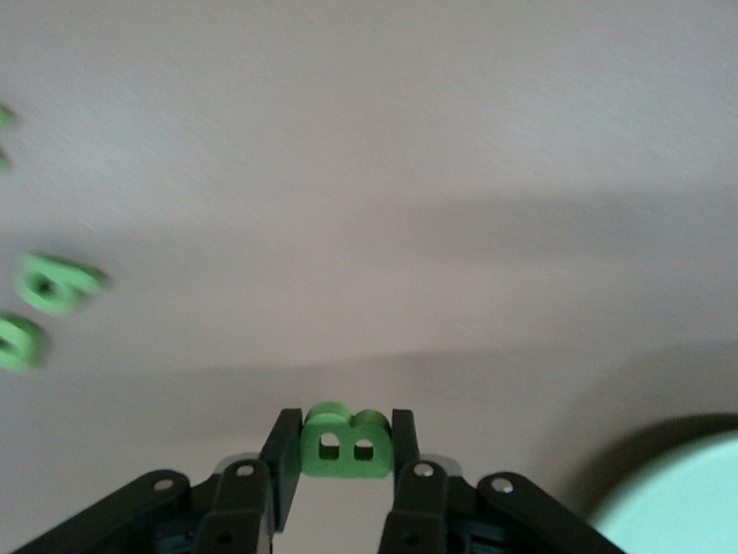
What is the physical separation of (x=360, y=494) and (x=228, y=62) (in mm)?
226

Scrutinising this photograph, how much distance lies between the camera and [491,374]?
23.0 centimetres

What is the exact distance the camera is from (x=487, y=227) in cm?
21.5

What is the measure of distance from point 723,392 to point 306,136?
0.824 ft

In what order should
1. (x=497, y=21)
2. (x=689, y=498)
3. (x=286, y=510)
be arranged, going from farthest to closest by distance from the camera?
1. (x=689, y=498)
2. (x=497, y=21)
3. (x=286, y=510)

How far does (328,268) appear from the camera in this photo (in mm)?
218

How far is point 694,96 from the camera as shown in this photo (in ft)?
0.67

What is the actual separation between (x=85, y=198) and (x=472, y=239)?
184 millimetres

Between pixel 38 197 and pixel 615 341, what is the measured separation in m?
0.29

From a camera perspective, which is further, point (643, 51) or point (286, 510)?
point (643, 51)

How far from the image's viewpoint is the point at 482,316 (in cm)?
22.4

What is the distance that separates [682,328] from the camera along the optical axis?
0.740 feet

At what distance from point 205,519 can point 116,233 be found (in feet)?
0.55

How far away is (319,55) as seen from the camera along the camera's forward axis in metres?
0.20

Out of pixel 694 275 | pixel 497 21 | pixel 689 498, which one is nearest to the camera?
pixel 497 21

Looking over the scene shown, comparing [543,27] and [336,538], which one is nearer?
[543,27]

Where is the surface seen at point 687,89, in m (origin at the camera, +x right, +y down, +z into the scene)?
(0.146, -0.086, 0.204)

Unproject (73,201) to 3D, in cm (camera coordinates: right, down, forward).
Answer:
(-13.9, -3.6, 21.1)

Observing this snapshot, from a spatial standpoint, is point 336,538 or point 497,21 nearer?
point 497,21

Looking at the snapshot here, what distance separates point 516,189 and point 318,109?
0.10 m

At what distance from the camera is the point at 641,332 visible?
0.741 ft

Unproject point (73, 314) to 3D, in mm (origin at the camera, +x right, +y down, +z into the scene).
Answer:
(-146, 19, 221)

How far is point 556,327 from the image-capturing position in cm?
22.5
